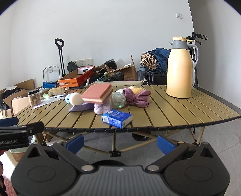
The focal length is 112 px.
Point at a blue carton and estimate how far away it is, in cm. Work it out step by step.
Location: (117, 118)
Opposite edges: (101, 115), (130, 122)
Apparent span = √((130 - 101)² + (122 - 115)²) = 30 px
True span ≈ 8.7 cm
Depth = focal length · true span / apparent span = 112 · 8.7 / 30 = 32.5 cm
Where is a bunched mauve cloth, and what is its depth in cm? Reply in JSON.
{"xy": [138, 97], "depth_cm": 41.8}
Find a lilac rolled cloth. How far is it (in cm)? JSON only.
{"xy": [102, 108], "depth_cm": 37.4}
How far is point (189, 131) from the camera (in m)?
1.02
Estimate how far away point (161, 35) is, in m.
1.12
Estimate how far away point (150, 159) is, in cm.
77.1
